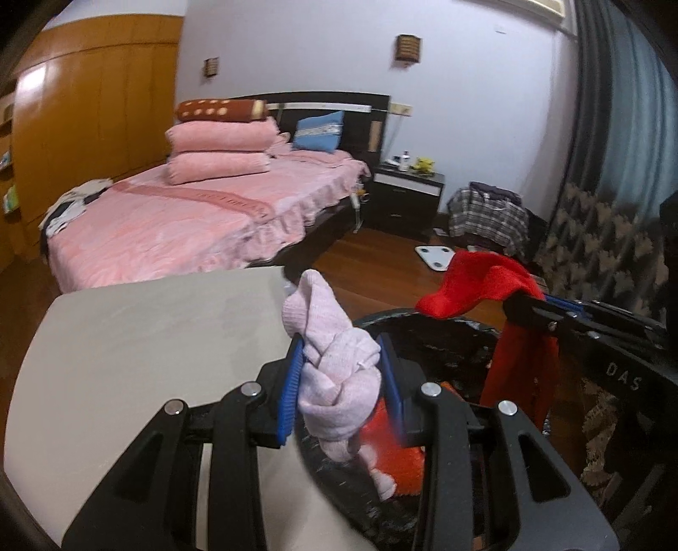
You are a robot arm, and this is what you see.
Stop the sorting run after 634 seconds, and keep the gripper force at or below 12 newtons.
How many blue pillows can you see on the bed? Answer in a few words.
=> One blue pillow
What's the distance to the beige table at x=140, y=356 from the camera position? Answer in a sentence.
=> The scene depth at the beige table at x=140, y=356 is 287 mm.
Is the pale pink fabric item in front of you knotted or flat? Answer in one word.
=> Knotted
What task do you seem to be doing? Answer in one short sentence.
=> I seem to be putting fabric items such as socks into a black-lined bin.
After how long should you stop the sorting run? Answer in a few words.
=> After 634 seconds
